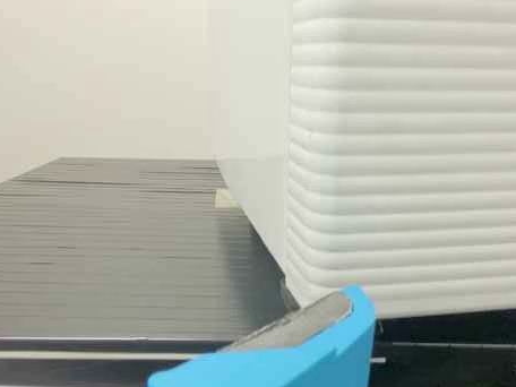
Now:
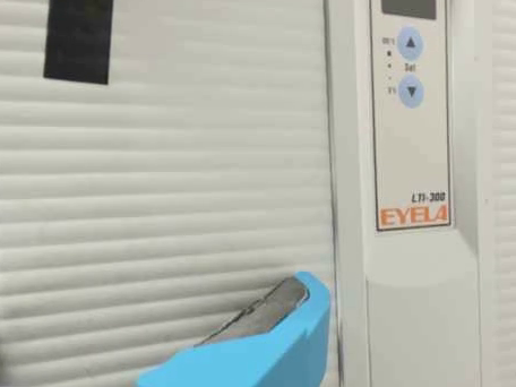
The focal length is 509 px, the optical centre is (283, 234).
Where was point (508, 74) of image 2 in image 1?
out of view
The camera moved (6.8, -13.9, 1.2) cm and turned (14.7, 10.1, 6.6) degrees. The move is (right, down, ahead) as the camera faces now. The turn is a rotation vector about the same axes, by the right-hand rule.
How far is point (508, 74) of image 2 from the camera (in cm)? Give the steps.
Same point in image 1: out of view, so can't triangulate
Depth by eye ≈ 18.4 cm
